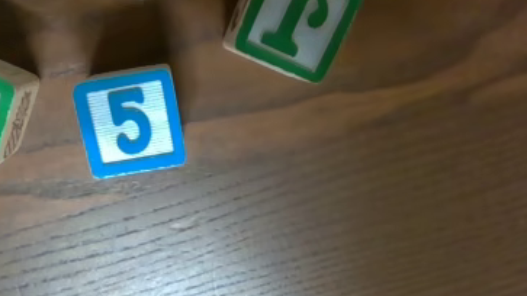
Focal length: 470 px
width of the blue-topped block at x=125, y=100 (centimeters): 3.0
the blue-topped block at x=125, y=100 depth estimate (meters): 0.140
